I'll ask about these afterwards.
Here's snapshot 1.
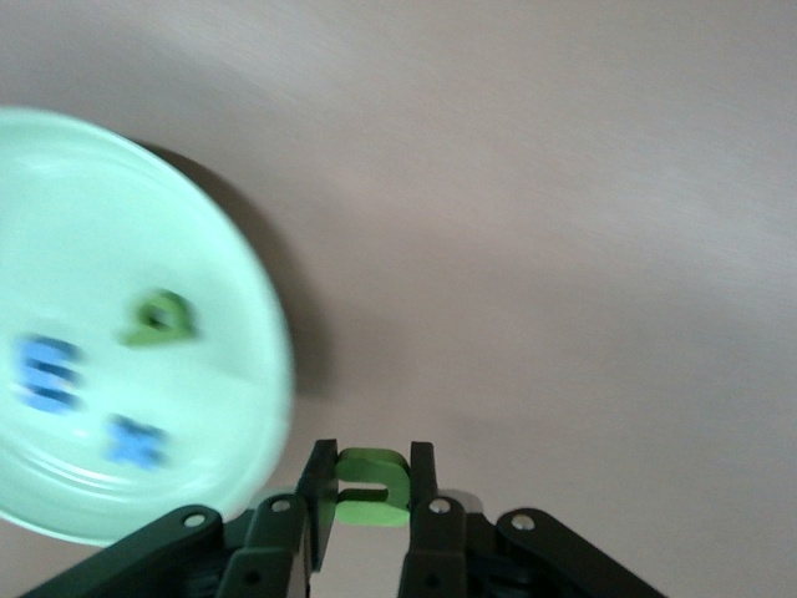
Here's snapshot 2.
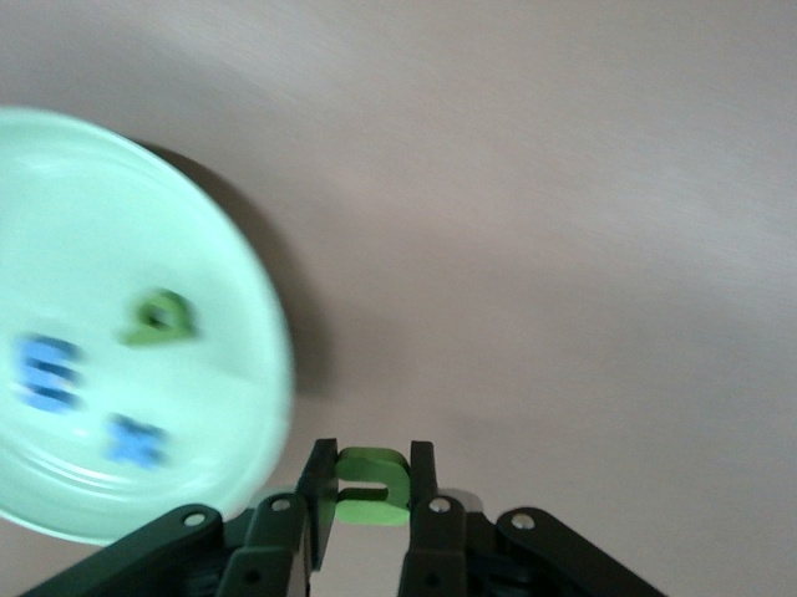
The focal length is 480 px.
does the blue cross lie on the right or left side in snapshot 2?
left

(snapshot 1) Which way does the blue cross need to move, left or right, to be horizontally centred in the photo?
right

